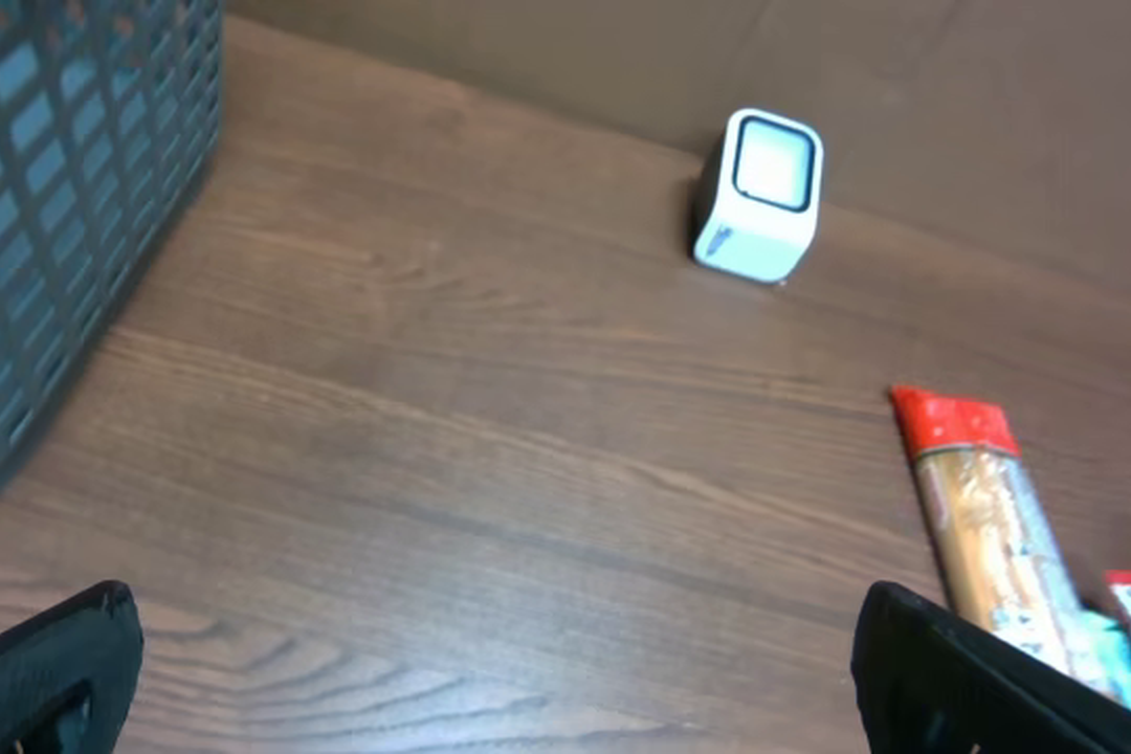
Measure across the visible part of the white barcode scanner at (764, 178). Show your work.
Physical span: about 13.8 cm
Endpoints: (737, 272), (783, 118)
Span in the image = sqrt((783 - 737)^2 + (272 - 118)^2) = 161 px
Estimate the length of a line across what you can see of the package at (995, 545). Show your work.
Physical span: about 8.1 cm
Endpoints: (943, 566), (1048, 524)
Span in the image = sqrt((1048 - 943)^2 + (566 - 524)^2) = 113 px
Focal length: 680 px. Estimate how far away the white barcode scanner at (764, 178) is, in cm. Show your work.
Depth = focal length * physical span / span in the image = 680 * 13.8 / 161 = 58.3 cm
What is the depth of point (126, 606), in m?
0.09
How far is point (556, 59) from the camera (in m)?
0.64
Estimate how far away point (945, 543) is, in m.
0.48
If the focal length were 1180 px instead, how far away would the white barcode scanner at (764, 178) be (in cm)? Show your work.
Depth = focal length * physical span / span in the image = 1180 * 13.8 / 161 = 101.1 cm
